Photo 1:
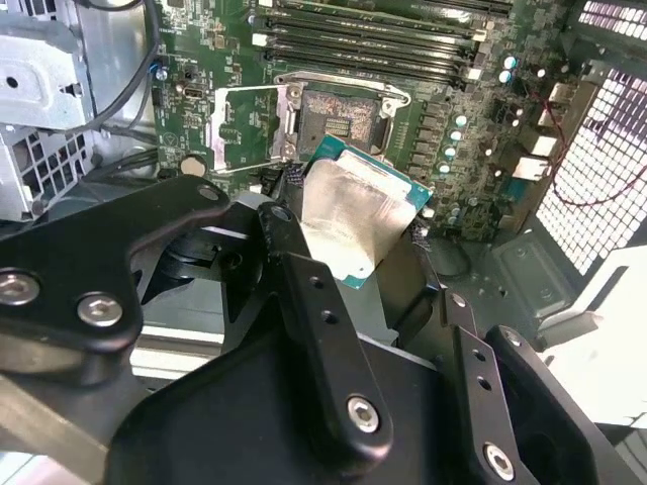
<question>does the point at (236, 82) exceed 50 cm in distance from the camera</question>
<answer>No</answer>
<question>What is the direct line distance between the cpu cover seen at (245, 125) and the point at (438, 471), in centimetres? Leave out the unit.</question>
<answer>29.2</answer>
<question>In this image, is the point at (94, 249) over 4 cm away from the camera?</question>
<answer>Yes</answer>
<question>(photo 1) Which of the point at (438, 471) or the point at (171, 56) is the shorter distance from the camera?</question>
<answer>point at (438, 471)</answer>
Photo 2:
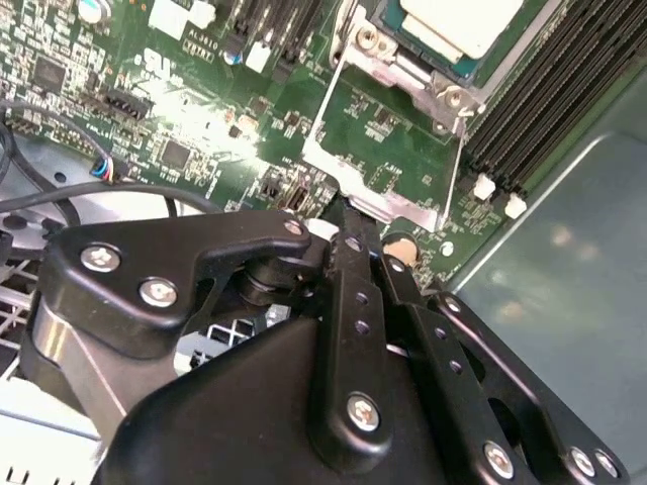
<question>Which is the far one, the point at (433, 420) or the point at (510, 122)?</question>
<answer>point at (510, 122)</answer>
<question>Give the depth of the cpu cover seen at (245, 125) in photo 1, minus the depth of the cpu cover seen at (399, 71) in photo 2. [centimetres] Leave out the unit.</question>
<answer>15.1</answer>
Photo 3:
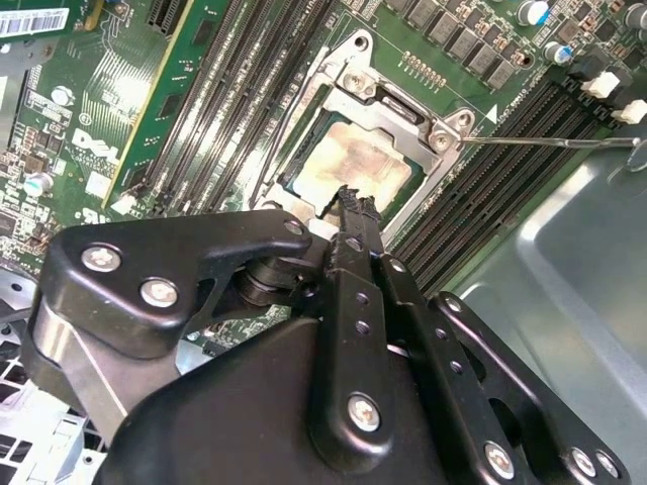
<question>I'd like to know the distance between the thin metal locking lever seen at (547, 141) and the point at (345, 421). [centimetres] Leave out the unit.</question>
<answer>16.8</answer>
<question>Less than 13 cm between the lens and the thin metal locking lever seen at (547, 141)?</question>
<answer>No</answer>
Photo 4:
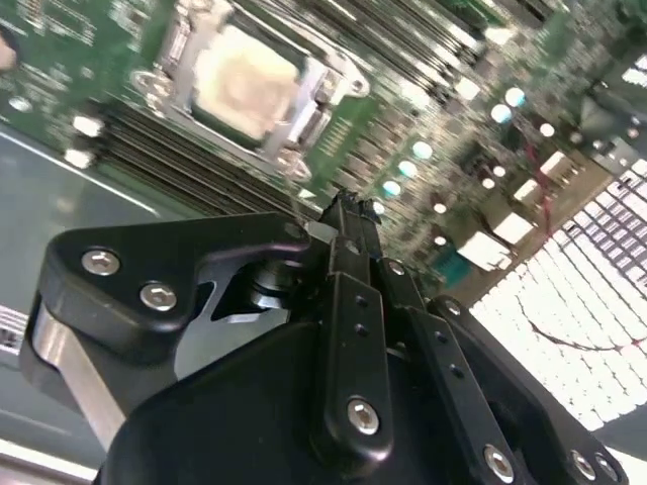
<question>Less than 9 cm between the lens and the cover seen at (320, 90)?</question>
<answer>No</answer>
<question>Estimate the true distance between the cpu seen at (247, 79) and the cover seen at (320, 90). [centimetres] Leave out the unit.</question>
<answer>3.6</answer>
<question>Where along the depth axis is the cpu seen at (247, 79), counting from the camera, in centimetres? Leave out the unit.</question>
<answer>19.1</answer>
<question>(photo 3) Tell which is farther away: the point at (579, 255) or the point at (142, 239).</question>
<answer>point at (579, 255)</answer>
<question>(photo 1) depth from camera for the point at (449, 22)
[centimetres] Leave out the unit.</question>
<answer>26.9</answer>
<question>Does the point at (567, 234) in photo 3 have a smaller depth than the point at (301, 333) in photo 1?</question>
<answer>No</answer>
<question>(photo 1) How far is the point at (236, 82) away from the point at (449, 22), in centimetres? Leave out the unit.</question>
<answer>15.5</answer>
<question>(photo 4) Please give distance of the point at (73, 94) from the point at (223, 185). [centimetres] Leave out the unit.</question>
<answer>8.9</answer>
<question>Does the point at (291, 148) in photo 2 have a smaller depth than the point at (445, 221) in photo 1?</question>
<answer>Yes</answer>
